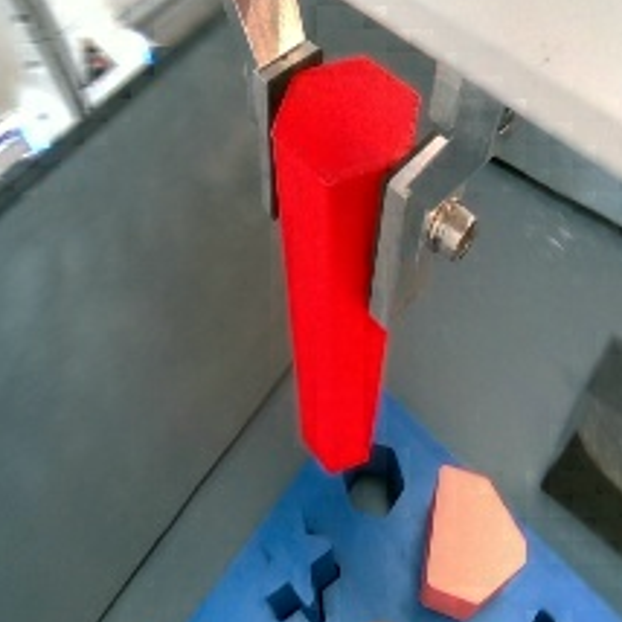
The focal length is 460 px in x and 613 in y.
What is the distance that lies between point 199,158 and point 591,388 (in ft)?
1.15

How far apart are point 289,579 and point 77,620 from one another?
187 mm

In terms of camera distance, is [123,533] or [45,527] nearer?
[45,527]

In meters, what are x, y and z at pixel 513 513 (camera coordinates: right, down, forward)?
(0.154, 0.115, 0.341)

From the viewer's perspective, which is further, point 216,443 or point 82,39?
point 82,39

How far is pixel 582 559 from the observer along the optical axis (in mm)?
322

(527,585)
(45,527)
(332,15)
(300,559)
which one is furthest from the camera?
(332,15)

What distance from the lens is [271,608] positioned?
260 mm

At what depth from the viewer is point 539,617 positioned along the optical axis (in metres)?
0.27

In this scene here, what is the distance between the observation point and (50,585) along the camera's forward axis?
0.31m

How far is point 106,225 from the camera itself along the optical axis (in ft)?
1.10

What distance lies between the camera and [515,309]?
0.42 m

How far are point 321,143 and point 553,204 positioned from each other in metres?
0.44

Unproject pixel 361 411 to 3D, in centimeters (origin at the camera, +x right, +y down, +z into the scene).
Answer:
(2.2, 3.3, 19.6)

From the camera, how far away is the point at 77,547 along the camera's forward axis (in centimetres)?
32.0

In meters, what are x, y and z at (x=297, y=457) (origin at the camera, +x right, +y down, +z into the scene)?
(-0.011, 0.092, 0.378)

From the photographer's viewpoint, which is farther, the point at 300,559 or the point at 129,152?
the point at 129,152

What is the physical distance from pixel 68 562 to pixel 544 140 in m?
0.52

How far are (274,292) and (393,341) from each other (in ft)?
0.38

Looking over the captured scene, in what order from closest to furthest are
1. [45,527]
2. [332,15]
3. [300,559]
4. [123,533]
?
1. [300,559]
2. [45,527]
3. [123,533]
4. [332,15]

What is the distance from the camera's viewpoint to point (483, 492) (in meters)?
0.25

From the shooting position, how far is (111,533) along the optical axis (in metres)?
0.33

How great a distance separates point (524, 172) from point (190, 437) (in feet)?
1.29
